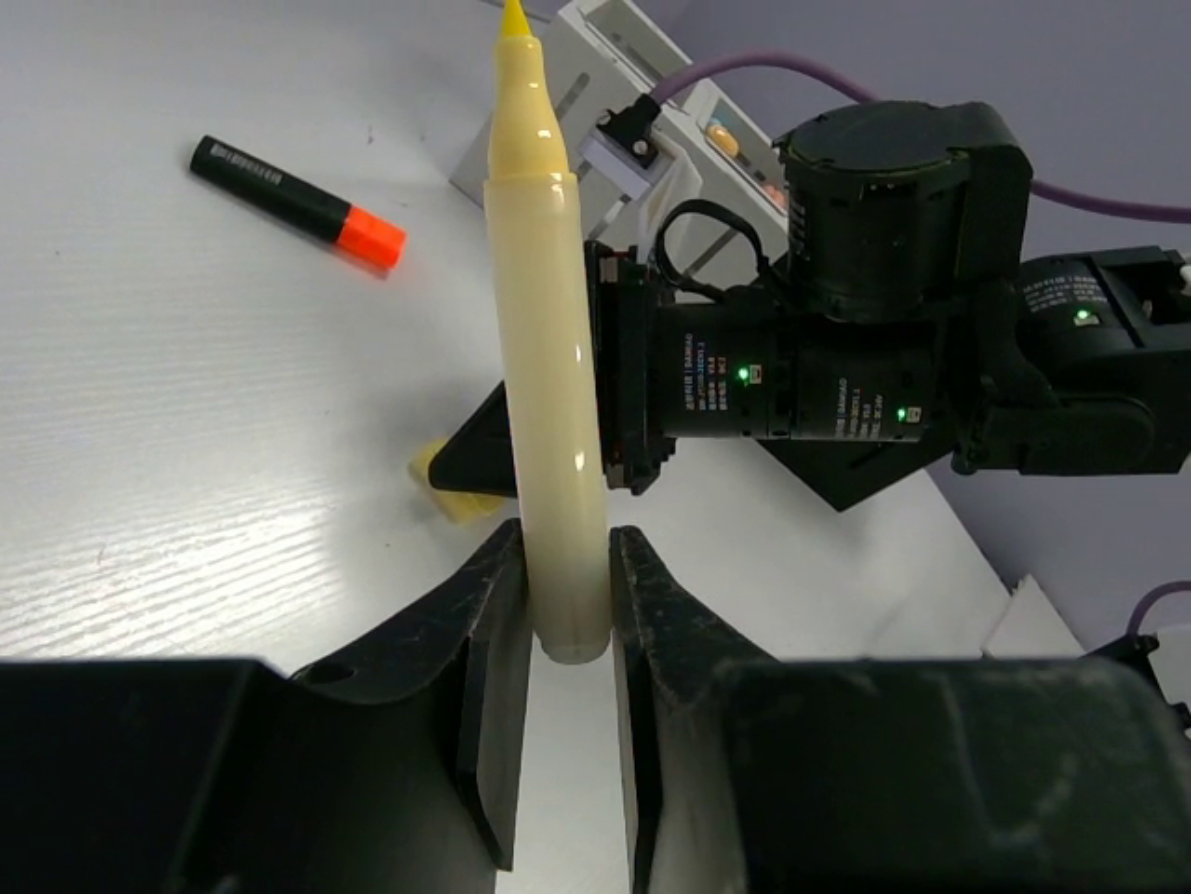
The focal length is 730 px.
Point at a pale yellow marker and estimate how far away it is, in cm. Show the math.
Pixel: (549, 373)
Edges: (500, 336), (590, 327)
Size in pixels = sqrt((590 - 500)^2 + (336 - 327)^2) = 90 px
Physical size: about 1.5 cm
Distance = focal length * physical size / size in pixels = 730 * 1.5 / 90 = 12.2 cm
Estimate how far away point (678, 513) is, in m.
0.45
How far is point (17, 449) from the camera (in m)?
0.24
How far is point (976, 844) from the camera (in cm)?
2.9
